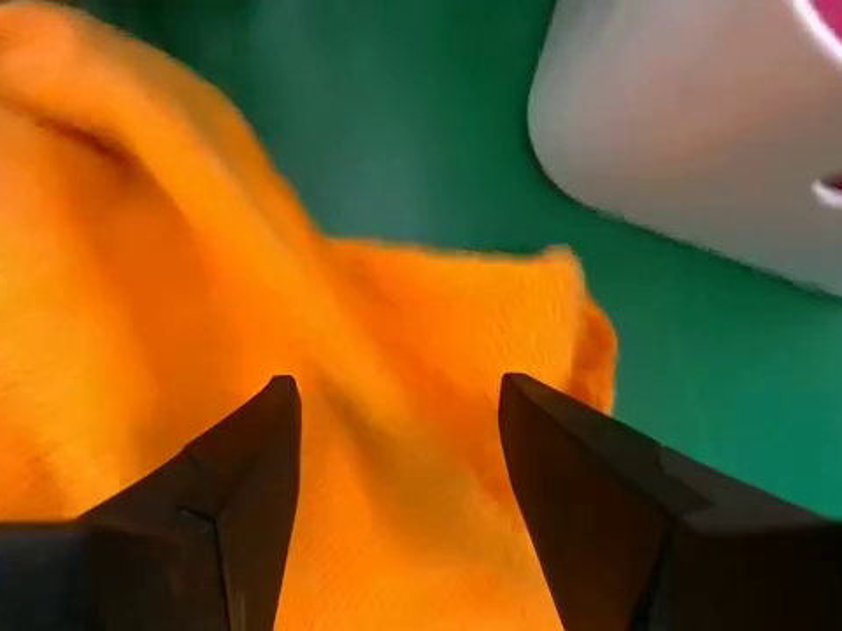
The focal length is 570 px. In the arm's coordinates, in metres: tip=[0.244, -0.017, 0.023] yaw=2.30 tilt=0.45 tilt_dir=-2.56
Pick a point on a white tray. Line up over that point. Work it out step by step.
White tray: at (730, 141)
Where the gripper would land: (388, 408)
Offset right in the image ≈ 0.050 m
Offset up in the image ≈ 0.045 m
Image right, in the arm's axes = (cos(yaw), sin(yaw)) = (cos(2.30), sin(2.30)) = (-0.666, 0.746)
Image up, in the arm's axes = (-sin(yaw), cos(yaw)) = (-0.746, -0.666)
Move = offset right × image right + offset up × image up = 0.050 × (-0.666, 0.746) + 0.045 × (-0.746, -0.666) = (-0.067, 0.007) m
Goal = tip + move = (0.244, -0.017) + (-0.067, 0.007) = (0.177, -0.010) m
Distance to move = √((-0.067)² + 0.007²) = 0.067 m
Lined up already (within 0.02 m)? 0.067 ≥ 0.02, so no
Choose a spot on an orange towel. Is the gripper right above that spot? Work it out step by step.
Orange towel: at (46, 298)
Where the gripper would land: (388, 408)
Offset right in the image ≈ -0.066 m
Offset up in the image ≈ 0.022 m
Image right, in the arm's axes = (cos(yaw), sin(yaw)) = (cos(2.30), sin(2.30)) = (-0.666, 0.746)
Image up, in the arm's axes = (-sin(yaw), cos(yaw)) = (-0.746, -0.666)
Move = offset right × image right + offset up × image up = -0.066 × (-0.666, 0.746) + 0.022 × (-0.746, -0.666) = (0.028, -0.064) m
Goal = tip + move = (0.244, -0.017) + (0.028, -0.064) = (0.272, -0.081) m
Distance to move = √(0.028² + (-0.064)²) = 0.070 m
Lined up (within 0.02 m)? 0.070 ≥ 0.02, so no
